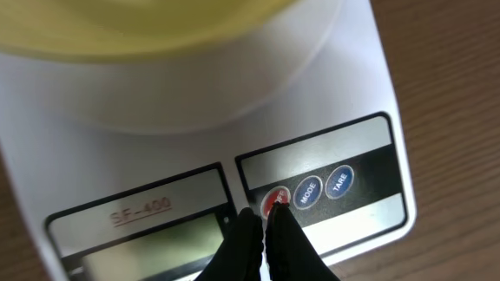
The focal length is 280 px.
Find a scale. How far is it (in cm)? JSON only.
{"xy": [130, 197], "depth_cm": 10.6}
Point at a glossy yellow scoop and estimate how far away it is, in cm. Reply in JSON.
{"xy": [70, 15], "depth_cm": 8.2}
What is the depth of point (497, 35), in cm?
15.2
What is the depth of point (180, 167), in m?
0.108
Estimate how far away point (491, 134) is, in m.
0.152
